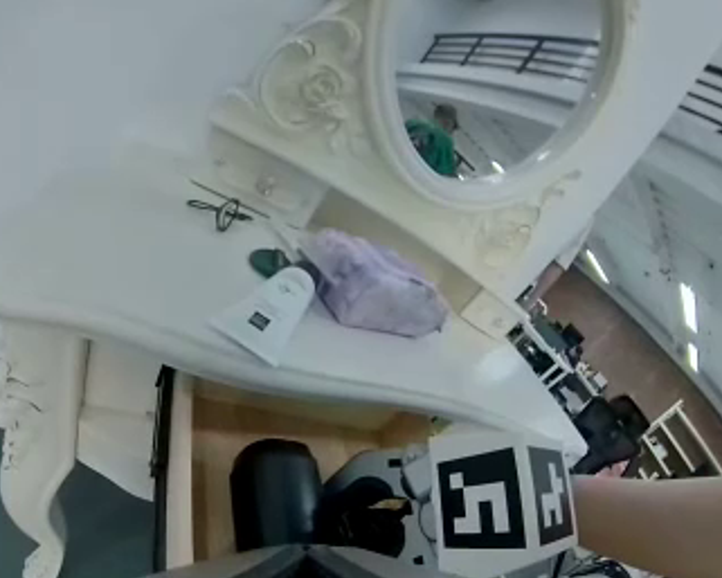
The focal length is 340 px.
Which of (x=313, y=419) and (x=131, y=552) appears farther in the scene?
(x=131, y=552)

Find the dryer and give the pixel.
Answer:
[273, 491]

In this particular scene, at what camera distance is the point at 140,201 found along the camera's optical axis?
294 mm

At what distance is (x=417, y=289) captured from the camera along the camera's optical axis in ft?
1.180

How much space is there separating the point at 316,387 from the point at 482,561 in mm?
155

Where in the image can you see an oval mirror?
(504, 41)

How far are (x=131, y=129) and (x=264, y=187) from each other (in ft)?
0.844

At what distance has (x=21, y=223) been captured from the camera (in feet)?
0.567

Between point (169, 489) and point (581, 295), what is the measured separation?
7378 millimetres

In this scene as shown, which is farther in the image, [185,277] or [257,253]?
[257,253]

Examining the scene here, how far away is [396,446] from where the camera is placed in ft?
1.407

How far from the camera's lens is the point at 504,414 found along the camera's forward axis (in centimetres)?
44.0

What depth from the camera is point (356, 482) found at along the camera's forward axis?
240mm

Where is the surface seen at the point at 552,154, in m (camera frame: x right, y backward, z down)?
(0.409, -0.720, -0.302)

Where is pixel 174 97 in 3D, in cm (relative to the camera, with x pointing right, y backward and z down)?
(-26.3, -46.2, -30.6)

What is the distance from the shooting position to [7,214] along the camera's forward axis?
17.1 centimetres

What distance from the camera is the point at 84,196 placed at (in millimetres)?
245

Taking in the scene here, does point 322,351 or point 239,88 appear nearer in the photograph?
point 322,351

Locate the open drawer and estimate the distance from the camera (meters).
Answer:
(205, 455), 0.260 meters

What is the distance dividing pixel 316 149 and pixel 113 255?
15.99 inches
